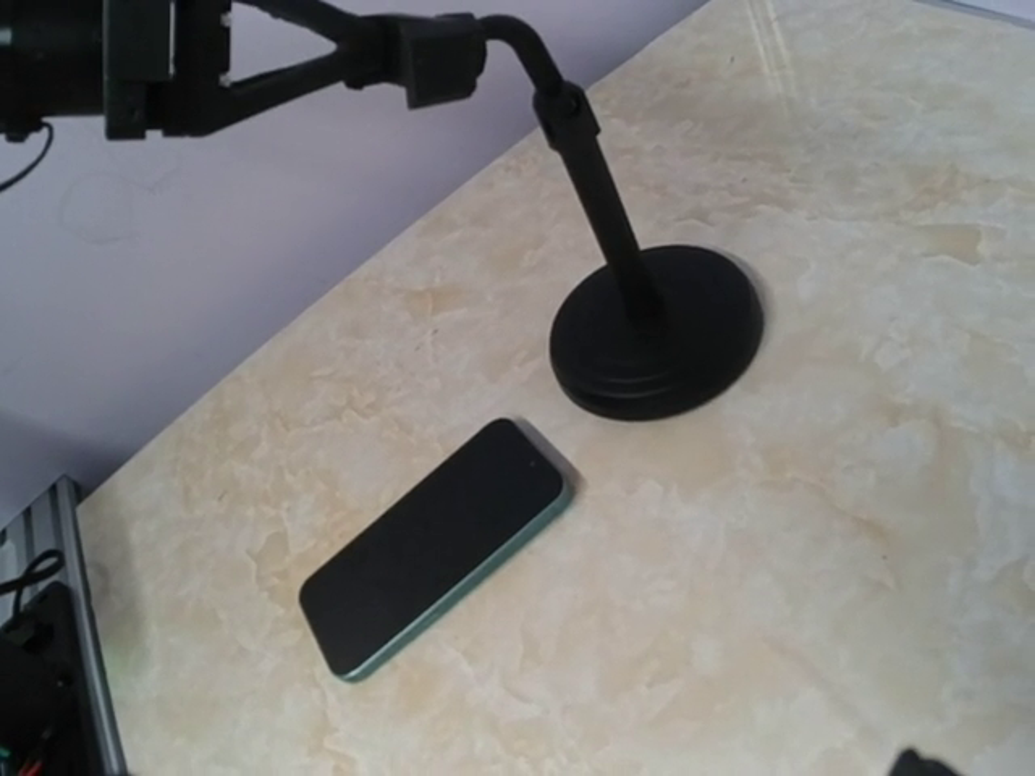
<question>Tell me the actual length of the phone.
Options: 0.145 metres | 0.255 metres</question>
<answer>0.145 metres</answer>
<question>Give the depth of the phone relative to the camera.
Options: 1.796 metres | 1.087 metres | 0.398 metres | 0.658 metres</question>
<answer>0.398 metres</answer>
